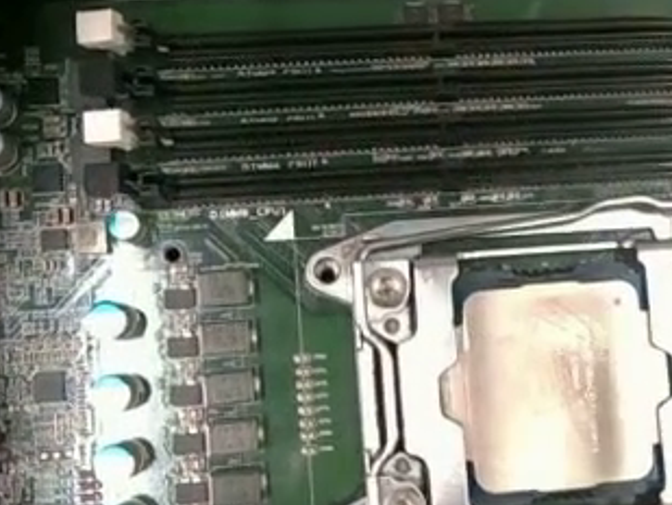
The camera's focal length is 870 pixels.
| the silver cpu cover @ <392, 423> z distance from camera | 180 millimetres |
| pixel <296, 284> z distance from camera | 188 millimetres |
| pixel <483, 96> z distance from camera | 191 millimetres |
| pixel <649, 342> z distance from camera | 178 millimetres |
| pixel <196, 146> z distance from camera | 189 millimetres |
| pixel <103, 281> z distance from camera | 189 millimetres |
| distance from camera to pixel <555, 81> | 190 millimetres |
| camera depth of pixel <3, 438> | 186 millimetres |
